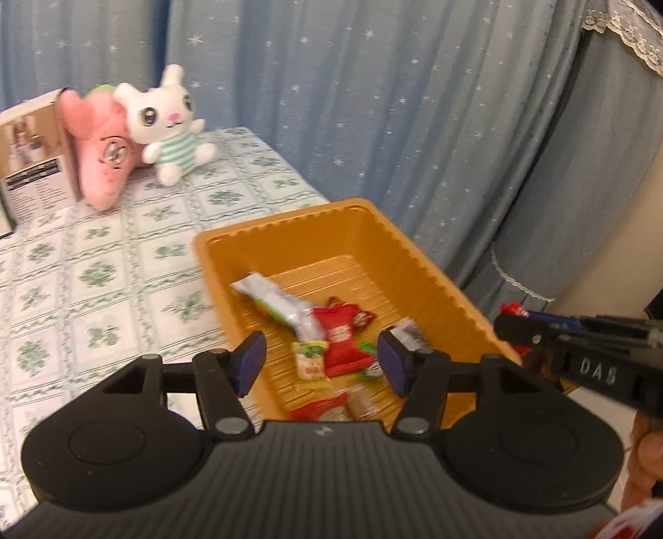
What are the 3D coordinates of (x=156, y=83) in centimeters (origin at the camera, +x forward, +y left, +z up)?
(50.2, 35.0, 37.4)

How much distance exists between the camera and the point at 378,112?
75.7 centimetres

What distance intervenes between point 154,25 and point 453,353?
73.8 cm

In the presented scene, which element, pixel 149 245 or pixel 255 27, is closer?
pixel 149 245

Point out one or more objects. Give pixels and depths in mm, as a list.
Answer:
- silver packet (276, 302): 295 mm
- yellow-green candy (309, 360): 262 mm
- red packet (340, 332): 274 mm
- orange plastic tray (414, 249): 324 mm

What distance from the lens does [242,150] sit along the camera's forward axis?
56.1 centimetres

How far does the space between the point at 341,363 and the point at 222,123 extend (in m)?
0.595

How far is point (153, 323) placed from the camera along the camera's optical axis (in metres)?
0.277

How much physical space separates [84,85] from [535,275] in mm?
1490

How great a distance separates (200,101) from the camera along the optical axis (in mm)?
567

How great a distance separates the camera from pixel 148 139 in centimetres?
39.1

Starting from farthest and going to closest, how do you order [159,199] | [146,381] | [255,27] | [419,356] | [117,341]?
[255,27], [159,199], [117,341], [419,356], [146,381]

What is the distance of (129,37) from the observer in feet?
1.276

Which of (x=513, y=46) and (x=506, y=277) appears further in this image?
(x=506, y=277)

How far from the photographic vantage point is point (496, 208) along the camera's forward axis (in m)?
1.066

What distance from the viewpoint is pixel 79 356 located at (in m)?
0.230

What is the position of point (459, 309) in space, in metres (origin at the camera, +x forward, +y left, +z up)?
(0.276, -0.131, -0.046)

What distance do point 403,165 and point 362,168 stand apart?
7.75 inches
